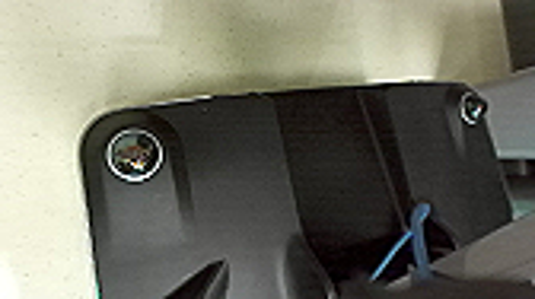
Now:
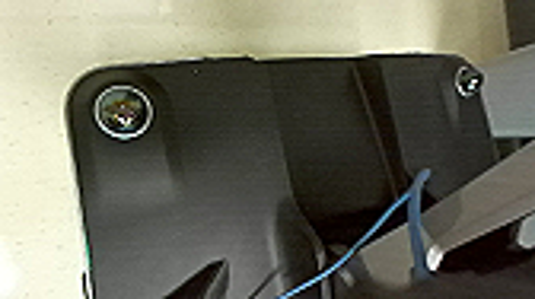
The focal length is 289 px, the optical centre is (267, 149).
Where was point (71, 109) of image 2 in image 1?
[84, 154]
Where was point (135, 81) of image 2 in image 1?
[145, 123]
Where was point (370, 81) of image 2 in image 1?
[376, 111]
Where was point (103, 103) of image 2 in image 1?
[115, 147]
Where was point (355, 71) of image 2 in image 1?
[361, 101]
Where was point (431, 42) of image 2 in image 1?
[433, 63]
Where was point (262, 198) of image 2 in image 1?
[272, 236]
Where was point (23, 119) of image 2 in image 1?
[33, 150]
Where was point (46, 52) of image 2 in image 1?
[56, 84]
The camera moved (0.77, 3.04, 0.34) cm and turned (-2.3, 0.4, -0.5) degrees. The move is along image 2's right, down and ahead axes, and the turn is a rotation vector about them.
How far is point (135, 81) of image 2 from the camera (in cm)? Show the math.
Match in image 1: (145, 123)
Lens distortion: small
Corrected for the turn = (145, 123) rotated by (2.3, -0.4, 0.5) degrees = (142, 110)
Shift in y = 110 - 81 = 29 px
Pixels from centre = 110 - 149 = -39 px
Depth = (focal length · move down - pixels from centre · move ahead) / shift = (289 · 3.04 - (-39) · 0.34) / 29 = (878.56 - (-13.26)) / 29 = 891.82 / 29 = 30.8 cm
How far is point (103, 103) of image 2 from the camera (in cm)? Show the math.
Match in image 1: (115, 147)
Lens distortion: small
Corrected for the turn = (115, 147) rotated by (2.3, -0.4, 0.5) degrees = (112, 134)
Shift in y = 134 - 103 = 31 px
Pixels from centre = 134 - 149 = -15 px
Depth = (focal length · move down - pixels from centre · move ahead) / shift = (289 · 3.04 - (-15) · 0.34) / 31 = (878.56 - (-5.1)) / 31 = 883.66 / 31 = 28.5 cm
